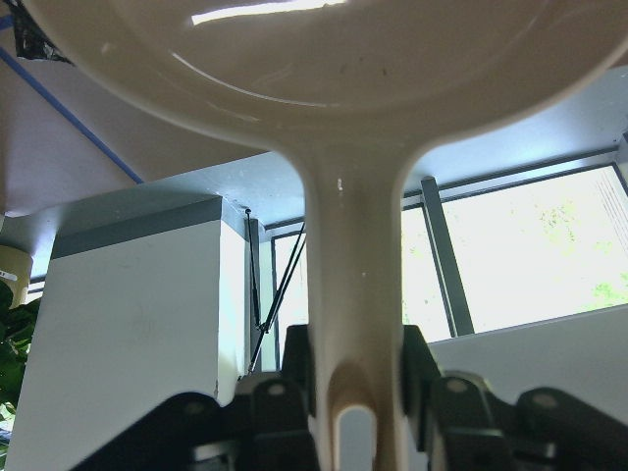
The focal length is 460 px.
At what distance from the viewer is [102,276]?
2124 mm

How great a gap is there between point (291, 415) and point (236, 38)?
0.15 metres

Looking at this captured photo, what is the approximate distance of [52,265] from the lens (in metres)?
2.28

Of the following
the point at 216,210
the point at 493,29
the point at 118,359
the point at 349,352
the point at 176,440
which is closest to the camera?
the point at 176,440

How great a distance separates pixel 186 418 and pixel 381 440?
0.218ft

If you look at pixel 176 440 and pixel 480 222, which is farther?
pixel 480 222

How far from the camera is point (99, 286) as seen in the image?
2.10 metres

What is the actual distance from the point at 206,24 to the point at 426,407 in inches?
6.44

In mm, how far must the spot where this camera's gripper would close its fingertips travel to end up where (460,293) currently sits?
1839

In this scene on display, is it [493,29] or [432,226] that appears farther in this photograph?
[432,226]

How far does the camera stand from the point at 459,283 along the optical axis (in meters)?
1.91

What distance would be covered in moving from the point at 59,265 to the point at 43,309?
0.23 m

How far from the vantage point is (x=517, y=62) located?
180 millimetres

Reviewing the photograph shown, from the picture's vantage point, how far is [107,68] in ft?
0.49

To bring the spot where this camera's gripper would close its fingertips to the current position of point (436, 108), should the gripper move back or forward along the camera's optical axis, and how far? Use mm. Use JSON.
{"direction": "forward", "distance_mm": 27}

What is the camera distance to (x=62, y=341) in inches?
78.95

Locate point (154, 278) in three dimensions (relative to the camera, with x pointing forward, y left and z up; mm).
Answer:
(2007, 731, -192)

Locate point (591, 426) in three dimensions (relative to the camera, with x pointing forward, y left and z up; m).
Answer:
(0.093, -0.055, -0.039)

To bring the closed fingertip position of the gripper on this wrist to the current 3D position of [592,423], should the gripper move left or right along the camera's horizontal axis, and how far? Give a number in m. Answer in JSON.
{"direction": "right", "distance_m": 0.044}

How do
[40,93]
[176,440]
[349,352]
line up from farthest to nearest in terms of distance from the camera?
[40,93] > [349,352] > [176,440]

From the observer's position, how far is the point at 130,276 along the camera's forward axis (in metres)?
2.06

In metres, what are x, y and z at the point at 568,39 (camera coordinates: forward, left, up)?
(0.163, -0.088, 0.070)

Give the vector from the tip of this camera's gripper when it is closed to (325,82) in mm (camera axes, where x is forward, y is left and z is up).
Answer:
(33, 10, 102)

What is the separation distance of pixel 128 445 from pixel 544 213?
2.19 metres

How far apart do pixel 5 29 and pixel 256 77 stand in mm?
335

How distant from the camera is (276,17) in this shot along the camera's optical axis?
0.19 metres

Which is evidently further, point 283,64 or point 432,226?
point 432,226
